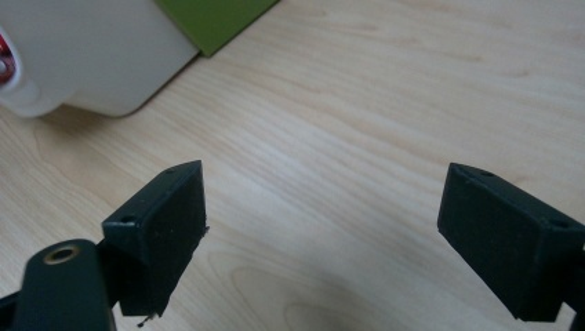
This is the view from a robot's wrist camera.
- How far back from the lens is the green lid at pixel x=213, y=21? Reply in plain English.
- Measured from the camera, the green lid at pixel x=213, y=21 is 22.2 cm away.
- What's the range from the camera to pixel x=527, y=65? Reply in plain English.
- From the lens, pixel x=527, y=65 is about 22.0 cm away.
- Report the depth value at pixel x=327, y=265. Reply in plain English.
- The z-distance from the camera to pixel x=327, y=265 is 14.3 cm.
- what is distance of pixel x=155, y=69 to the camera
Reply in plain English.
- Measured from the camera, pixel x=155, y=69 is 20.2 cm away.
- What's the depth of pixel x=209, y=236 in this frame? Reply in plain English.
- Pixel x=209, y=236 lies at roughly 15.3 cm from the camera.
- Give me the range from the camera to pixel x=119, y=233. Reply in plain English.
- Pixel x=119, y=233 sits 6.2 cm from the camera.
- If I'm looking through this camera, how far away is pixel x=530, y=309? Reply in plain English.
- Seen from the camera, pixel x=530, y=309 lies at a depth of 6.6 cm.
